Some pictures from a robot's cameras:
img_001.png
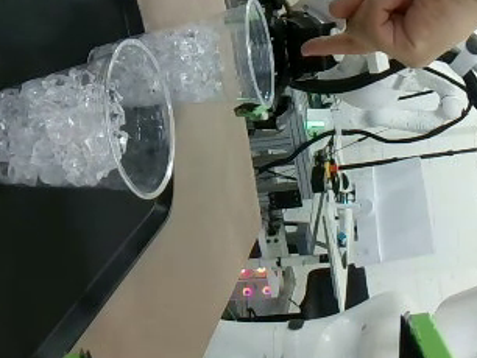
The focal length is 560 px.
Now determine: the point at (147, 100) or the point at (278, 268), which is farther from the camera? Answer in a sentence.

I'd go with the point at (278, 268).

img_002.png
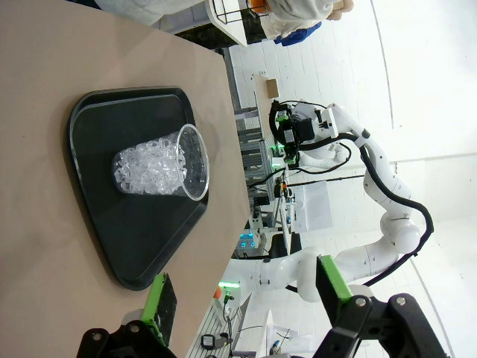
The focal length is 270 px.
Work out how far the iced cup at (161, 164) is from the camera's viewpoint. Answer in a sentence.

That's 0.293 metres.

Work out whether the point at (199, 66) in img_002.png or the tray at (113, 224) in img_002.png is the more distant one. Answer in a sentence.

I'd go with the point at (199, 66) in img_002.png.

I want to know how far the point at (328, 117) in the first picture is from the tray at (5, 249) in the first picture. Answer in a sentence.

My estimate is 2.303 metres.

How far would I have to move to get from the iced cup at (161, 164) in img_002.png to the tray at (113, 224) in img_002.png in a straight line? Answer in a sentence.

The distance is about 0.107 metres.

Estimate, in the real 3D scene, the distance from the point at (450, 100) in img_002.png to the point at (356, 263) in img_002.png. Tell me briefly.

3.929 metres

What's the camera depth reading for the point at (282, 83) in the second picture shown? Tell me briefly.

Close to 3.897 metres.

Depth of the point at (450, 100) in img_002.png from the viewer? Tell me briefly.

Roughly 3.052 metres from the viewpoint.

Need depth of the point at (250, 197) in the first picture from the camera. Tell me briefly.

0.971 metres, roughly.

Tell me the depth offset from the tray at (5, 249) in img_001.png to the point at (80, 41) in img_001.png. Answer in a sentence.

It's 0.108 metres farther away.

